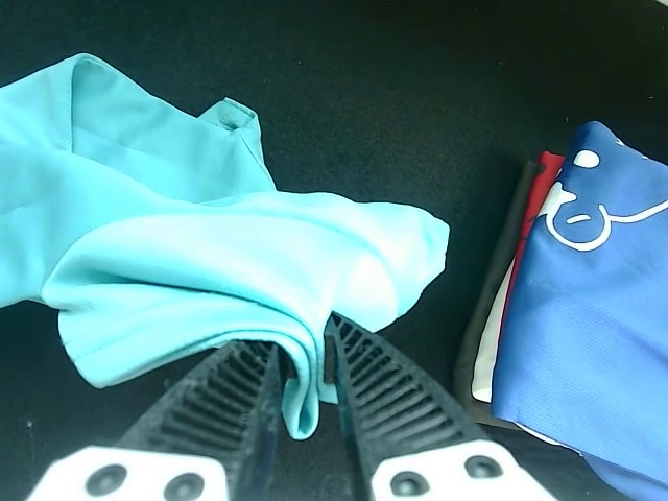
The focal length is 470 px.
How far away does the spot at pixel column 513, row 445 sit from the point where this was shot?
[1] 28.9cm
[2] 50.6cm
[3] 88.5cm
[1] 28.9cm
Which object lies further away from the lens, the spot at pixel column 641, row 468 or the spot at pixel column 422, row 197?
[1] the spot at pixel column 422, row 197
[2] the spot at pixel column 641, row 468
[1] the spot at pixel column 422, row 197
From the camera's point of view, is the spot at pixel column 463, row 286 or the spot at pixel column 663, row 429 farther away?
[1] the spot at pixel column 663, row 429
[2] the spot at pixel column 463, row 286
[2] the spot at pixel column 463, row 286
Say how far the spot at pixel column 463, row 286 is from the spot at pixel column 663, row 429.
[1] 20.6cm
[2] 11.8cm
[2] 11.8cm
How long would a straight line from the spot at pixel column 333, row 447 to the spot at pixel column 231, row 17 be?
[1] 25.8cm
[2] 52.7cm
[1] 25.8cm
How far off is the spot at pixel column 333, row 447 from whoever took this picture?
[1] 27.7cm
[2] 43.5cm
[1] 27.7cm
